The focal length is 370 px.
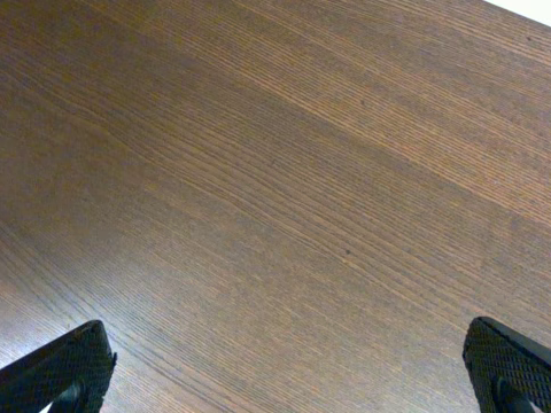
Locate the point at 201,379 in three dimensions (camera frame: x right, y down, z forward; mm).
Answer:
(-65, 152, 330)

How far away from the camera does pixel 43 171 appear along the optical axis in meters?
0.372

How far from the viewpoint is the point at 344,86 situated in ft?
1.057

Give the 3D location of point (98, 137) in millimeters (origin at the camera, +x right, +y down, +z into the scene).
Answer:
(-169, -66, 363)

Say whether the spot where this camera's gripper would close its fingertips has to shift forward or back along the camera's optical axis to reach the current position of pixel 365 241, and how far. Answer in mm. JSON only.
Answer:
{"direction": "forward", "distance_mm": 216}

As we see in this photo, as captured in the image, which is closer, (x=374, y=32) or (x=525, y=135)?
(x=525, y=135)

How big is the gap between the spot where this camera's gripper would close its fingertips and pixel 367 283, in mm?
228

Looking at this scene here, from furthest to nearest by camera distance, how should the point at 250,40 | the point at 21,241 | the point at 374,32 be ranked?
1. the point at 21,241
2. the point at 250,40
3. the point at 374,32

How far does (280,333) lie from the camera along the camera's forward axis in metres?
0.320

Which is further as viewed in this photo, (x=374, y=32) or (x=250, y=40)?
(x=250, y=40)

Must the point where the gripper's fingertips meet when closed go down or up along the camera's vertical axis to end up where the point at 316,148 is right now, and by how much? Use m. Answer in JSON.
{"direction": "up", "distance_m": 0.084}

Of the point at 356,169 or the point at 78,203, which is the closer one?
the point at 356,169

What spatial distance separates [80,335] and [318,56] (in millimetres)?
304

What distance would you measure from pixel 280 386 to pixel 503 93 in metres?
0.308

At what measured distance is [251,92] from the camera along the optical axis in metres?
0.338

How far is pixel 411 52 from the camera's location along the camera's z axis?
0.313m

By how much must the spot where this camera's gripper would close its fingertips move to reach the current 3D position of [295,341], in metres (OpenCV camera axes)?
(0.014, 0.081, 0.222)

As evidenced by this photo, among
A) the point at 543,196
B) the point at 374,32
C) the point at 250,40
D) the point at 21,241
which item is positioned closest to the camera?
the point at 543,196

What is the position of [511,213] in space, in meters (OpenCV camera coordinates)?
(0.191, 0.006, 0.291)

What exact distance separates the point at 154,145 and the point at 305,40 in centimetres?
16.8

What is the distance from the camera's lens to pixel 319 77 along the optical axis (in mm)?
327

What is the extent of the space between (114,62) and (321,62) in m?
0.201

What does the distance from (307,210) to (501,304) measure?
17.4 cm

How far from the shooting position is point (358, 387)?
0.305m

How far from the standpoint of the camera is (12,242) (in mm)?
373

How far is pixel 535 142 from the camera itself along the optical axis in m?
0.290

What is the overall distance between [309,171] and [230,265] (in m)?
0.108
